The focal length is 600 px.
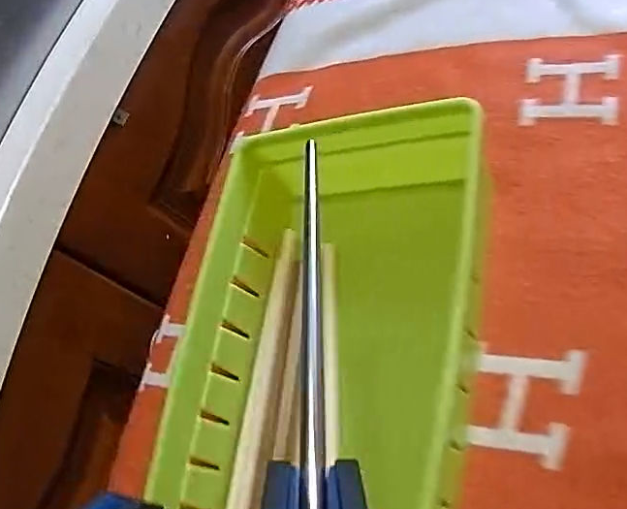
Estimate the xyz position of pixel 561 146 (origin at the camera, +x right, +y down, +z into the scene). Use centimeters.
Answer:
(10.9, -4.9, 24.3)

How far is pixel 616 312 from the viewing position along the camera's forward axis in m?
0.20

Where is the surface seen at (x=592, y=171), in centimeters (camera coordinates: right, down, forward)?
(11.7, -3.8, 23.0)

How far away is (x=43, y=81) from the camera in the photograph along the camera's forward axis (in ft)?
1.11

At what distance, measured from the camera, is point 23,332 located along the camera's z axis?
1.029ft

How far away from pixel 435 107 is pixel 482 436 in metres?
0.13

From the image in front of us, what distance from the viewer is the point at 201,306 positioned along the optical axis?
246 millimetres

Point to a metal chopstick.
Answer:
[313, 315]

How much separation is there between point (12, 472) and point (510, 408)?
280 mm

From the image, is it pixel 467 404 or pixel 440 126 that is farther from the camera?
pixel 440 126

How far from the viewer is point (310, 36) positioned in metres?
0.37

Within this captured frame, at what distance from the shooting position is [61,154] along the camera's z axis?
31.1 cm

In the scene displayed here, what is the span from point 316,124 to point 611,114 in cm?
13.2

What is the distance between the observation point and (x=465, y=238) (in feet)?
0.64

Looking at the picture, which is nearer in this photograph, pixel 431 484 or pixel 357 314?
pixel 431 484

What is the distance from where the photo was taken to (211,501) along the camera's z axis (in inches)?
9.26

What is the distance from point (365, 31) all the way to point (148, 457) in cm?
27.3
